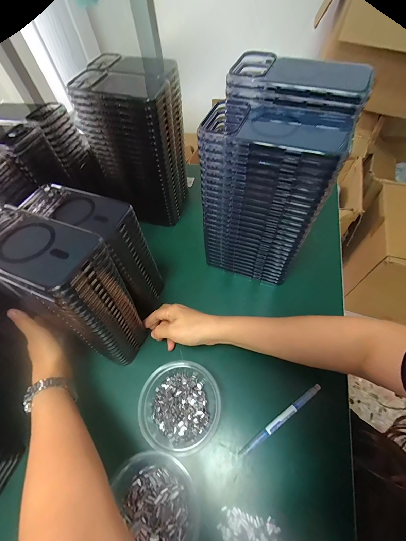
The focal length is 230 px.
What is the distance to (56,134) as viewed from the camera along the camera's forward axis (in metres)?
0.493

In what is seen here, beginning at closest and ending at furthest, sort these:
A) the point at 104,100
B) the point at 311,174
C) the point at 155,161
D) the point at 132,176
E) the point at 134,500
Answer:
the point at 311,174
the point at 134,500
the point at 104,100
the point at 155,161
the point at 132,176

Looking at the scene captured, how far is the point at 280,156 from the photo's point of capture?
0.252m

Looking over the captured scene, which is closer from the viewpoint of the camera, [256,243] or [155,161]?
[256,243]

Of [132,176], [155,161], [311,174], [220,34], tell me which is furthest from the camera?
[220,34]

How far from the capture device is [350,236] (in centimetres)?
117.7

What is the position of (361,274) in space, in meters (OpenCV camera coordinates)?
(0.865, 0.021, 1.274)

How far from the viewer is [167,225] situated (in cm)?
57.6

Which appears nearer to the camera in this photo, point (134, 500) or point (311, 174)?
point (311, 174)

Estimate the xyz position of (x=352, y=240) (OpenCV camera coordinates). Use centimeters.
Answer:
(74.3, -14.8, 116.4)

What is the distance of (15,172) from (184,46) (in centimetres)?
112.5

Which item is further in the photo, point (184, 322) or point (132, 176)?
point (132, 176)

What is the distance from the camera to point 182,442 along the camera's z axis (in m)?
0.315

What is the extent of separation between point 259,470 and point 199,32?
1.474 meters

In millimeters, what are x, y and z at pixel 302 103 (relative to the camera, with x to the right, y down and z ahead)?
(117, -197, 276)

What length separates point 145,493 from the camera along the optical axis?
29.7 cm

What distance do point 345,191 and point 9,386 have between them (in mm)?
1471

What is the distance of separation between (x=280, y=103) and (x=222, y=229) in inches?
7.22

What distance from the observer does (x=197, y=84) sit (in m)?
1.209

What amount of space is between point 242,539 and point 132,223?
0.411 meters

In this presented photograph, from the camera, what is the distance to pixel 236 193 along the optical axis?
32.0cm

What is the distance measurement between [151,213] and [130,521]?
0.521m

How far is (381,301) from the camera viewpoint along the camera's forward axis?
1140 mm
